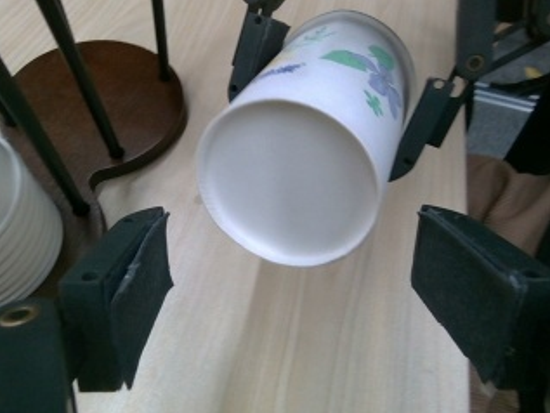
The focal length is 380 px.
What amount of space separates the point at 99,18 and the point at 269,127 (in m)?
0.250

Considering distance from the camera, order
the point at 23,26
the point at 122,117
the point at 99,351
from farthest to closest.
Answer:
1. the point at 23,26
2. the point at 122,117
3. the point at 99,351

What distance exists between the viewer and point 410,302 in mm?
193

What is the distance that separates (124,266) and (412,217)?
18.1 cm

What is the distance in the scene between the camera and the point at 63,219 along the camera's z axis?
17.9 centimetres

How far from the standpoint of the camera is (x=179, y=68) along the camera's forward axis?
0.257 m

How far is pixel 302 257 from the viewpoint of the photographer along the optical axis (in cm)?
11.7

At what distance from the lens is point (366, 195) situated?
10.1cm

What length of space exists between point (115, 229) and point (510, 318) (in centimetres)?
8.1

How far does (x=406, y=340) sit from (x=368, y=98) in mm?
127

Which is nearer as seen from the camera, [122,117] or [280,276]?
[280,276]

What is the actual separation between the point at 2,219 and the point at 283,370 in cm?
12.9

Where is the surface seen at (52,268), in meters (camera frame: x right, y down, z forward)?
(-0.102, 0.028, 0.167)

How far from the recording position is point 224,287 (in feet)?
0.606

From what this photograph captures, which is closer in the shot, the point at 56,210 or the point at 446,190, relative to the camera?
the point at 56,210

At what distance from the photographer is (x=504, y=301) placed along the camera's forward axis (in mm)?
69

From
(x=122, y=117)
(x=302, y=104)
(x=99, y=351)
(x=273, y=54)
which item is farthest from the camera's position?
(x=122, y=117)

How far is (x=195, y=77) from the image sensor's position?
254 mm

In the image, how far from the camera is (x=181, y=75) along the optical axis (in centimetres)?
25.4

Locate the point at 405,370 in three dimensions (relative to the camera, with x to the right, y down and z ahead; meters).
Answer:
(0.060, 0.076, 0.176)

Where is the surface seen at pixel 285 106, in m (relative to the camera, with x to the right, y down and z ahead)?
(0.002, -0.025, 0.094)

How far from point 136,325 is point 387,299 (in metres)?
0.145

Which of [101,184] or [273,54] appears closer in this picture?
[273,54]
